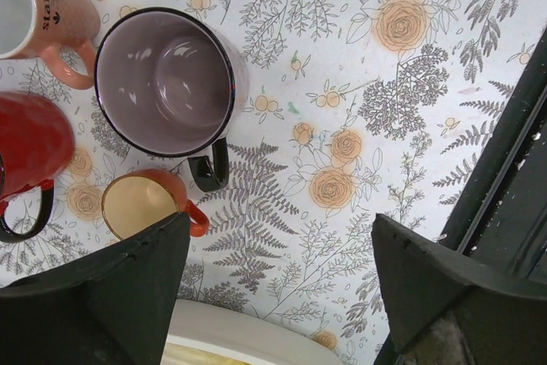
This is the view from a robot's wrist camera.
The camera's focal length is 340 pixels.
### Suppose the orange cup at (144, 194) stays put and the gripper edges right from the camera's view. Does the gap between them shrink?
No.

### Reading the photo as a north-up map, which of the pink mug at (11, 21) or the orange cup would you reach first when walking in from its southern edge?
The orange cup.

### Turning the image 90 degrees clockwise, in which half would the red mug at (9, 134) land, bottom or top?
Top.

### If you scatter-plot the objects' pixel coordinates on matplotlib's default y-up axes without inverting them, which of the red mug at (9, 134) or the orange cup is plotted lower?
The red mug.

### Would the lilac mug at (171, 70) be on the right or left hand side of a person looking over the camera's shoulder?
Left.

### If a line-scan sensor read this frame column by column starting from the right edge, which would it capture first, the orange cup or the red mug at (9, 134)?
The orange cup.

